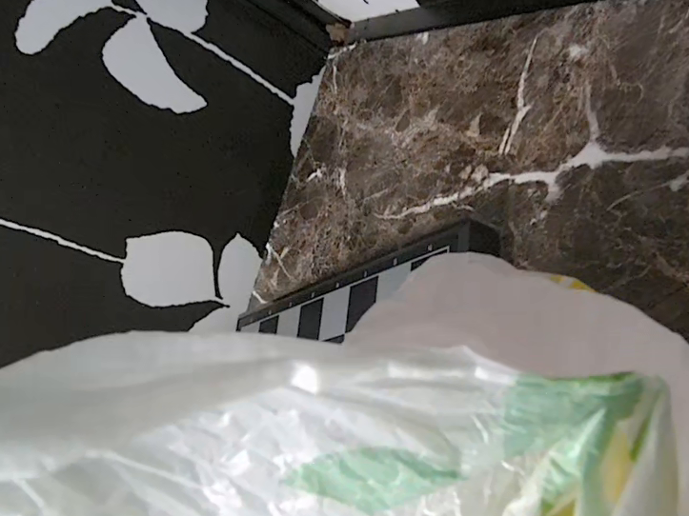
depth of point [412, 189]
46.7 centimetres
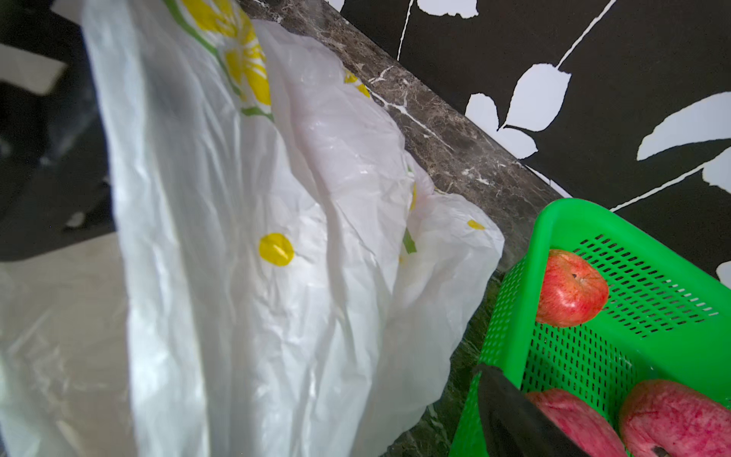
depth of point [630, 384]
28.0 centimetres
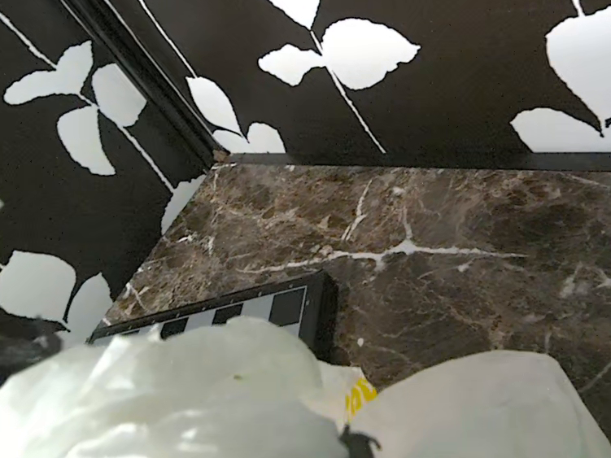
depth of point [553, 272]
37.8 centimetres
